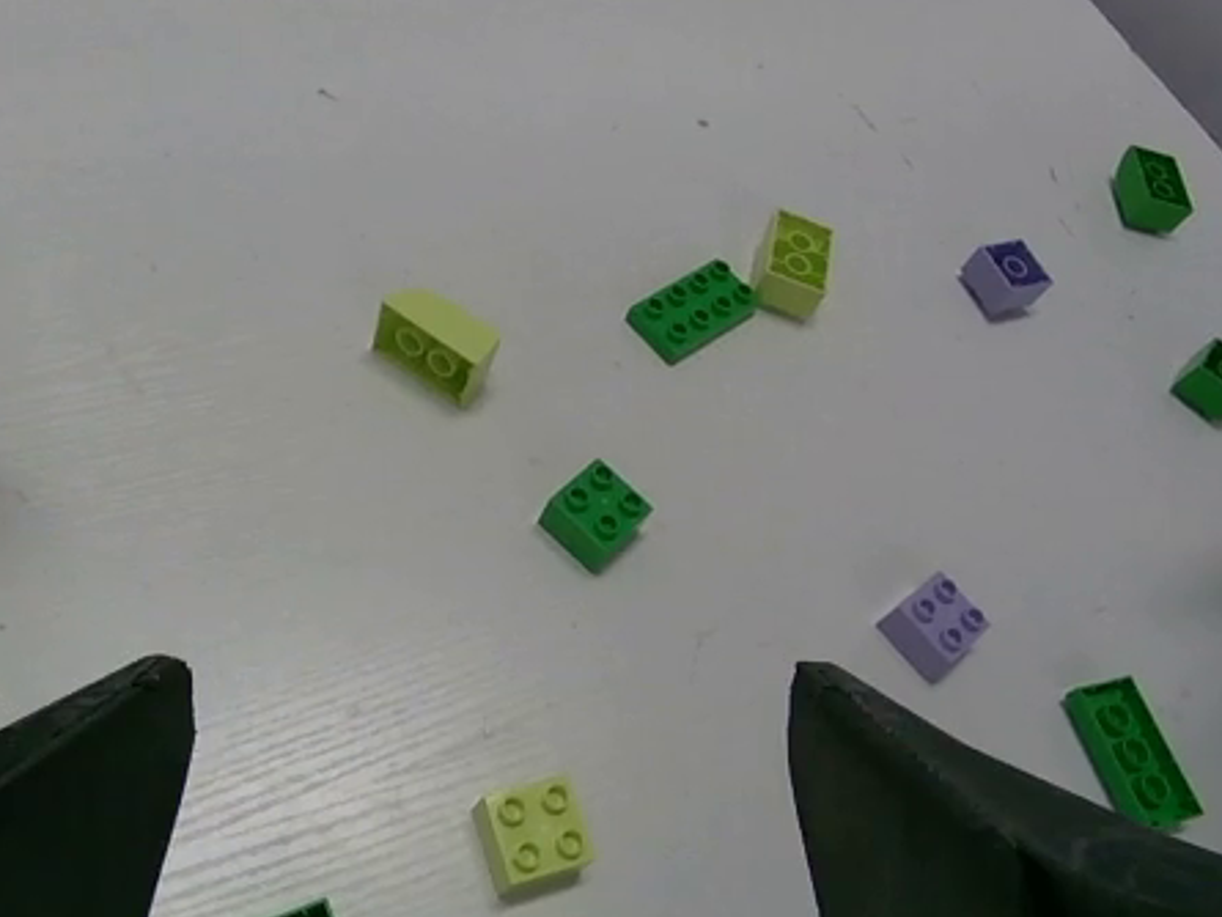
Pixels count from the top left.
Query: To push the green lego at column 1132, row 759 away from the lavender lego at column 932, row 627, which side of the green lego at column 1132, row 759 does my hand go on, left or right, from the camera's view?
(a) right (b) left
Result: (b)
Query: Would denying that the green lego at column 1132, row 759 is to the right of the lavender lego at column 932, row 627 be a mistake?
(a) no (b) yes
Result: (b)
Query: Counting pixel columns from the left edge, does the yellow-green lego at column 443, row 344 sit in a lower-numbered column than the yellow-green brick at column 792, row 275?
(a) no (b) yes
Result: (b)
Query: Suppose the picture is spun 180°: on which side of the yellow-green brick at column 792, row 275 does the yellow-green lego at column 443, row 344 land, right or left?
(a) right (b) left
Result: (a)
